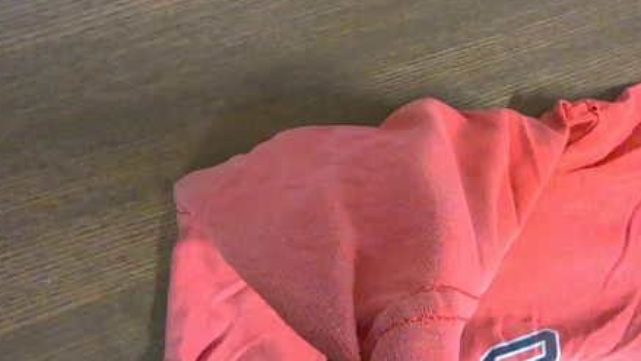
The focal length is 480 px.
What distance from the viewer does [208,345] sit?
21.9 cm

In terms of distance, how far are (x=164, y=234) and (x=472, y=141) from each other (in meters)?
0.152

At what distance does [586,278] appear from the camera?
24.2cm

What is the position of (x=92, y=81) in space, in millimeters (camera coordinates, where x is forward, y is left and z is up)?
(237, 107, 47)

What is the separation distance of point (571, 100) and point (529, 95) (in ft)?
0.085

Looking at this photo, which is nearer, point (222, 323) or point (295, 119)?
point (222, 323)

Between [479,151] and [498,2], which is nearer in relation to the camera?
[479,151]

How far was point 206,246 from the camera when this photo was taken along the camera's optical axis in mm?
224

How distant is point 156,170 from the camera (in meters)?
0.233

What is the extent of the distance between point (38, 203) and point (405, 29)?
0.647 feet

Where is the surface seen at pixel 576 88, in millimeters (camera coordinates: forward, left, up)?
(257, -144, 52)

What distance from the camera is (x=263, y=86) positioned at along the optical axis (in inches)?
9.57

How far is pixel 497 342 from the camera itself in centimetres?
23.1

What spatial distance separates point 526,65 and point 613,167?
0.248ft

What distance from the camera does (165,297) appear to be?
0.739 feet

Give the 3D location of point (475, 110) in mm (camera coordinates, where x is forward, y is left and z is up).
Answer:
(241, -80, 36)

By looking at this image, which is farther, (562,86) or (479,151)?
(562,86)

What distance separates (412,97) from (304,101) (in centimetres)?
5.6

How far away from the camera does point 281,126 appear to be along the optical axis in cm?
24.1

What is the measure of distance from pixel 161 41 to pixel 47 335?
14.6 centimetres

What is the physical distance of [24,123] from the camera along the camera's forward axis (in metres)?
0.232
